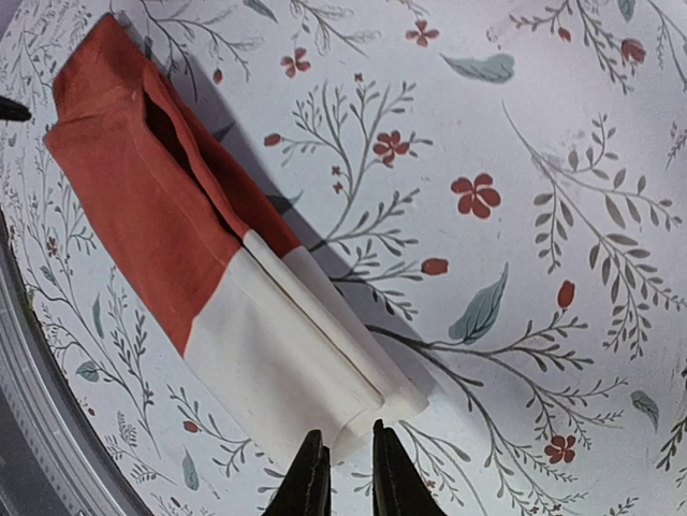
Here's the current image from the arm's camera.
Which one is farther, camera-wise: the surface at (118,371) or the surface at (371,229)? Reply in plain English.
Between the surface at (118,371) and the surface at (371,229), the object deeper in the scene is the surface at (118,371).
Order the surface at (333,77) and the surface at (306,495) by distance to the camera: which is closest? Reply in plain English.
Measured from the camera, the closer of the surface at (333,77) and the surface at (306,495) is the surface at (306,495).
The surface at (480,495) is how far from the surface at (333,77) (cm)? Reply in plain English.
Between the surface at (333,77) and the surface at (480,495), the distance is 18.2 cm.
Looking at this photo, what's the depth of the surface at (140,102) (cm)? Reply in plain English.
In camera coordinates, the surface at (140,102) has a depth of 14.6 cm.
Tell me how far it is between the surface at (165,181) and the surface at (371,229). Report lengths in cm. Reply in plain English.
The distance separating the surface at (165,181) and the surface at (371,229) is roughly 8.9 cm.
